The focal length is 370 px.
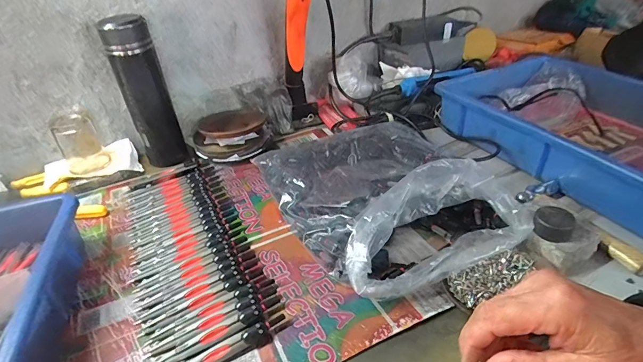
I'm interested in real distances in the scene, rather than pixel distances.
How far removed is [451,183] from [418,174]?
0.045 metres

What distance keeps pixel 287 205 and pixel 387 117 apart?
0.928 feet

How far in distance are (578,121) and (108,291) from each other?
77.9cm

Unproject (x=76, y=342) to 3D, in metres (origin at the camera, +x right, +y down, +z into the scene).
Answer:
(-0.237, 0.157, 0.361)

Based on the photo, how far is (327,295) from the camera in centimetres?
39.3

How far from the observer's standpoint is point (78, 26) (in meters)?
0.536

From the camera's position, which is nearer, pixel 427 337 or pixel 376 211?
pixel 427 337

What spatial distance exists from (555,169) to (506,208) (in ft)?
0.438

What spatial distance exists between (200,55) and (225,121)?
0.131 meters

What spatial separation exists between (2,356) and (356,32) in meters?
0.723

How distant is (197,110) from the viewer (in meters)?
0.677

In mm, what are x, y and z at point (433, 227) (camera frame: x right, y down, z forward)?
(138, 57, 458)

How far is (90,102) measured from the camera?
592 mm

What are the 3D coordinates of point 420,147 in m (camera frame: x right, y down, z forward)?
(0.145, -0.049, 0.544)

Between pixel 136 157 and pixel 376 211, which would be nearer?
pixel 376 211

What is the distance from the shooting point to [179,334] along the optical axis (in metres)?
0.356

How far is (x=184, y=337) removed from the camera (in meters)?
0.352

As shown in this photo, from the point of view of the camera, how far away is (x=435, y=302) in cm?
37.5

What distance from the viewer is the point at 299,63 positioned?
2.178 ft

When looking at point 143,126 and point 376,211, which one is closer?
point 376,211

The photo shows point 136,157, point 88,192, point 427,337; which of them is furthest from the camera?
point 136,157

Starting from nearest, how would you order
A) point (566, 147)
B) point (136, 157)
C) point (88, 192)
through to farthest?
point (566, 147), point (88, 192), point (136, 157)

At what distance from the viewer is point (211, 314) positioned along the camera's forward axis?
0.370 m
